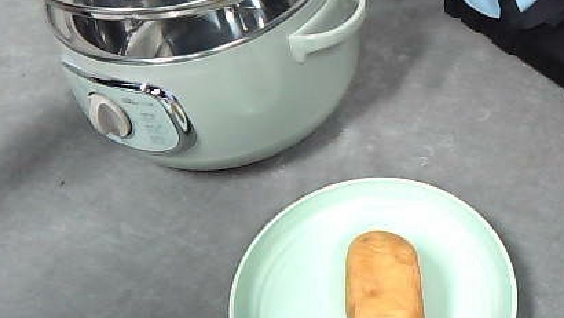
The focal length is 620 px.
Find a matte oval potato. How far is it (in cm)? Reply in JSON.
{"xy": [384, 282], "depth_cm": 40.0}
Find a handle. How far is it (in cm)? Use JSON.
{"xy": [304, 43], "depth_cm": 45.3}
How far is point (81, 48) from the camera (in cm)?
45.4
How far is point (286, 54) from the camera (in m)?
0.460
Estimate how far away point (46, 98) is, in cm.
63.6
